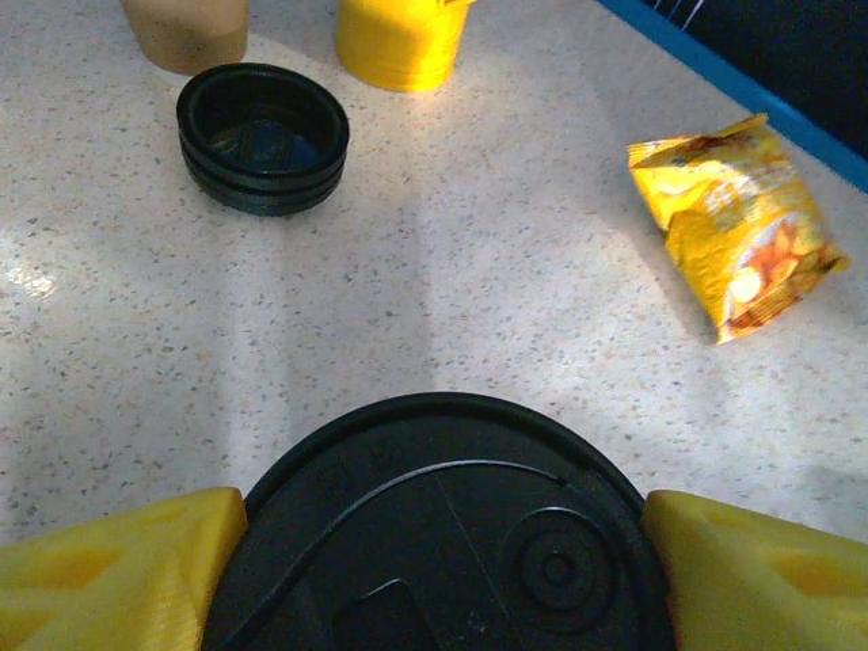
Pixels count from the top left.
Horizontal direction for moving the black lid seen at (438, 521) to the chip bag seen at (737, 213)? (left/right) Answer: Right.
Based on the image, is the chip bag seen at (737, 213) less than 0.05 m across? Answer: Nope.
Imagine the robot picked up the chip bag seen at (737, 213) and placed it at the black lid. Would it have moved the object closer to the camera or farther from the camera? Answer: Closer.
To reach the chip bag seen at (737, 213), which vertical direction in the picture must the black lid travel? Answer: Up.
